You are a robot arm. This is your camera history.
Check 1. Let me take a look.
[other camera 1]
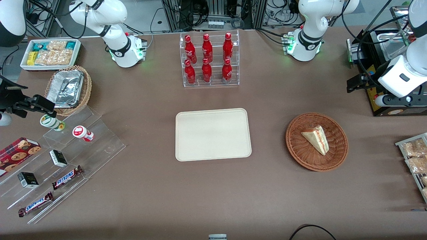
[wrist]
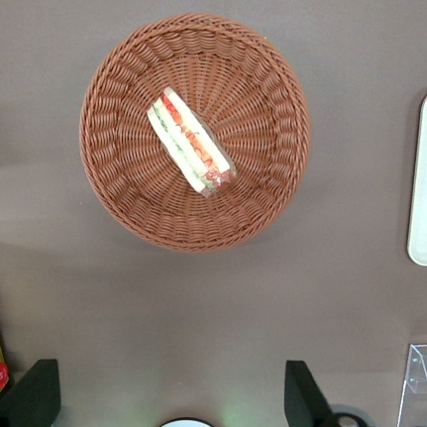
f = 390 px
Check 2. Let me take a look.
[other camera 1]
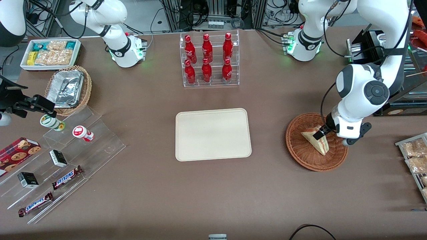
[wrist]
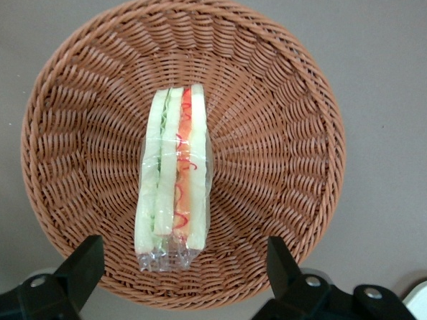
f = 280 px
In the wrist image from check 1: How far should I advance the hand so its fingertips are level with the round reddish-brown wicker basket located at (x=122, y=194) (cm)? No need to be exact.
39 cm.

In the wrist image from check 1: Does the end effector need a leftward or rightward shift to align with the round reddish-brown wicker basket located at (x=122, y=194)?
Left.

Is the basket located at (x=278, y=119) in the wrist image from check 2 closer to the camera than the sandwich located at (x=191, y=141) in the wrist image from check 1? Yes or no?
Yes.

